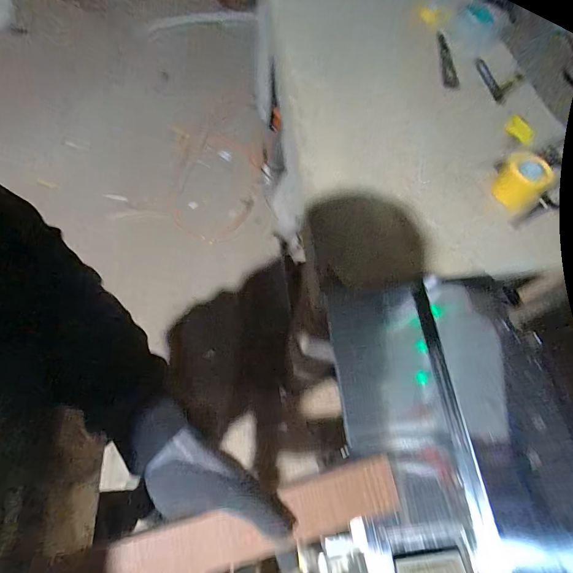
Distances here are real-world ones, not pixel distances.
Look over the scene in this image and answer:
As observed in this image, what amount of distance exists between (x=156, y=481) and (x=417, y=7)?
0.901 meters

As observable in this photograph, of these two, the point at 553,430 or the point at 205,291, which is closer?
the point at 553,430

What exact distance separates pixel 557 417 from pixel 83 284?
809mm

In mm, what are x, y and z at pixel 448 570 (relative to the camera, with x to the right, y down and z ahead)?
(171, 301, 368)

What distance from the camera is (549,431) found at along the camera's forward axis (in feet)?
2.121

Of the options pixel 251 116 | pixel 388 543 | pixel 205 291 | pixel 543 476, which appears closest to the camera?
pixel 388 543

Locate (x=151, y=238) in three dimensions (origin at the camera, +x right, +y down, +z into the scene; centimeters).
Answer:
(-64.8, -22.8, 166.7)

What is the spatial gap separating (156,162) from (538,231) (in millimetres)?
1798

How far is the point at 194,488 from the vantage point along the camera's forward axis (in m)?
0.313

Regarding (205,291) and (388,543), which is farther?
(205,291)

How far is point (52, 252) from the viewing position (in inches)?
13.39

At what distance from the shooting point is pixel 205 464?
0.309 meters

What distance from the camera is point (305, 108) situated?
3.801 feet

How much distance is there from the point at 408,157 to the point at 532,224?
226mm

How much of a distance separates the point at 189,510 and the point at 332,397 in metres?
1.039

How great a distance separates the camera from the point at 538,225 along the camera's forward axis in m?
0.546

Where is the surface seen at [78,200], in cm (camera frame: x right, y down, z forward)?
(-97.2, -39.9, 162.3)

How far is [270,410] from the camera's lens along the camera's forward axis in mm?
1304

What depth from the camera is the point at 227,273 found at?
5.620ft

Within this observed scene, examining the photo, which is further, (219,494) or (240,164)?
(240,164)

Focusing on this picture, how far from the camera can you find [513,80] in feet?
2.300

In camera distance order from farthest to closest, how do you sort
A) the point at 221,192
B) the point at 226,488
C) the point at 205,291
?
the point at 221,192
the point at 205,291
the point at 226,488

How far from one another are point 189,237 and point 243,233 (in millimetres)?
266
